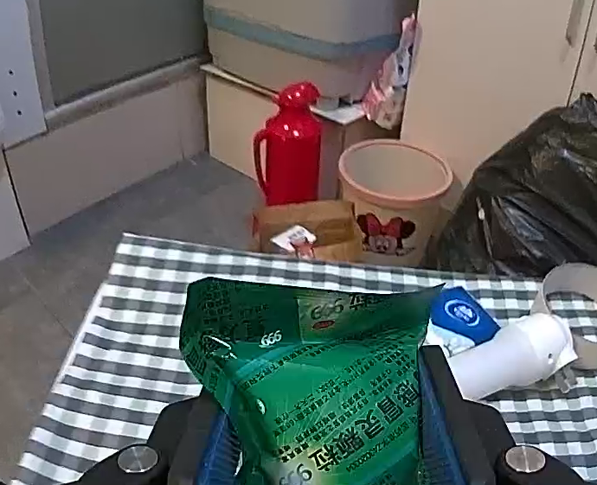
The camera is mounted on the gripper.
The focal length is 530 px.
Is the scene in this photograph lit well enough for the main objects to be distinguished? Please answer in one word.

Yes

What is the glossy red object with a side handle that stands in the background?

A thermos flask

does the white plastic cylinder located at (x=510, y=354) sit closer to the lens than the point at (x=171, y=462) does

no

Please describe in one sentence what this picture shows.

A gripper holds a crinkled green packet above a table with a checked cloth, with a red flask, a cartoon-decorated bin, a cardboard box and a black plastic bag in the background.

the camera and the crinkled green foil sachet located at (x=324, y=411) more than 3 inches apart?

yes

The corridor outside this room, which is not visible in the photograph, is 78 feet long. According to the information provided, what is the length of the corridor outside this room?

The corridor is 78 feet long.

